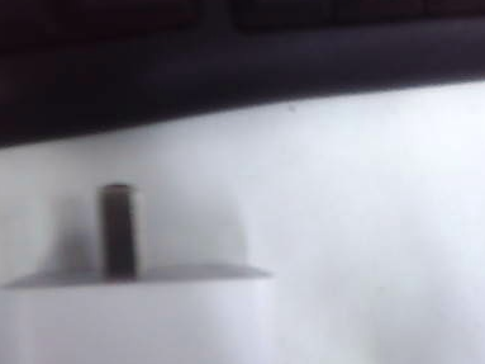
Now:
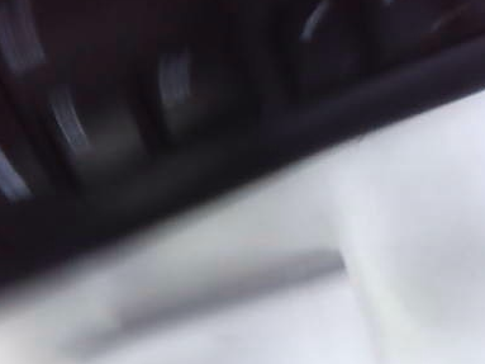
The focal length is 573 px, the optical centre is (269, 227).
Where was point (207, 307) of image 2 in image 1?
[51, 264]
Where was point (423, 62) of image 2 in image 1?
[393, 24]
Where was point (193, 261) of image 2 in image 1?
[48, 200]
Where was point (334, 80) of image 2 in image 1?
[295, 9]
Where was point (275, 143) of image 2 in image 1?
[205, 64]
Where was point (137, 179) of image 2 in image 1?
[9, 50]
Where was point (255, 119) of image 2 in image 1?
[189, 24]
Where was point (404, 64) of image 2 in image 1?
[374, 18]
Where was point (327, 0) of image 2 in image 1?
out of view
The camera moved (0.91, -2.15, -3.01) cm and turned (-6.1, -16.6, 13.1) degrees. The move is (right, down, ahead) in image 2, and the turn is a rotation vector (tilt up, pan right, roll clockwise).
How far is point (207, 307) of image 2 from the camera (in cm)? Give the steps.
In image 1: (51, 264)
Lens distortion: small
Corrected for the turn = (51, 264) rotated by (6.1, 16.6, -13.1) degrees = (232, 230)
Disparity in y = 230 - 307 = -77 px
Pixels from centre = 230 - 227 = 3 px
Depth = (focal length · move down - pixels from centre · move ahead) / disparity = (573 · (-2.15) - 3 · (-3.01)) / (-77) = (-1231.95 - (-9.03)) / (-77) = -1222.92 / (-77) = 15.9 cm
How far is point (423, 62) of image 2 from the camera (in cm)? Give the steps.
In image 1: (393, 24)
Lens distortion: small
Corrected for the turn = (393, 24) rotated by (6.1, 16.6, -13.1) degrees = (526, -121)
Disparity in y = -121 - 62 = -183 px
Pixels from centre = -121 - 227 = -348 px
Depth = (focal length · move down - pixels from centre · move ahead) / disparity = (573 · (-2.15) - (-348) · (-3.01)) / (-183) = (-1231.95 - 1047.48) / (-183) = -2279.43 / (-183) = 12.5 cm
